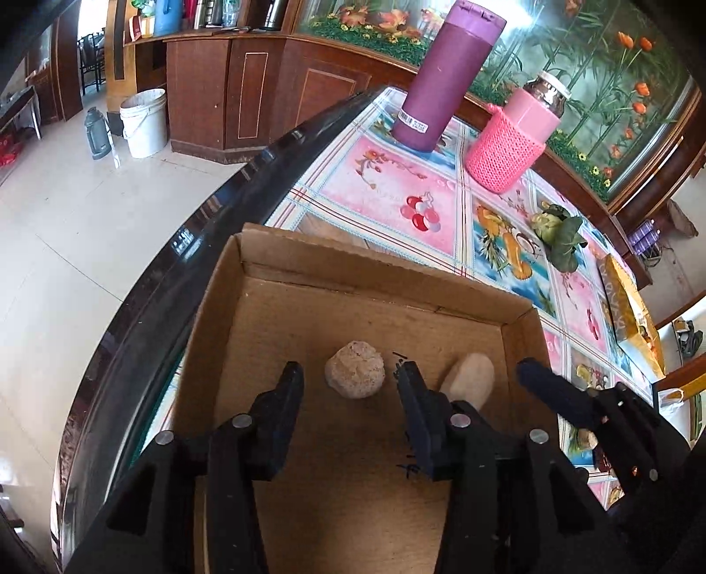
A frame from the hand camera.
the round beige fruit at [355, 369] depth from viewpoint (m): 0.12
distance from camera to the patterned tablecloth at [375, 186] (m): 0.24
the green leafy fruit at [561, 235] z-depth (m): 0.26
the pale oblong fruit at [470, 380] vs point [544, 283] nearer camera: pale oblong fruit at [470, 380]
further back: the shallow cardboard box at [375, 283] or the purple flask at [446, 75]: purple flask
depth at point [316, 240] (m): 0.13
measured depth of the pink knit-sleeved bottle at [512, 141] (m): 0.24
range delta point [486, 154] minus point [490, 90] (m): -0.52
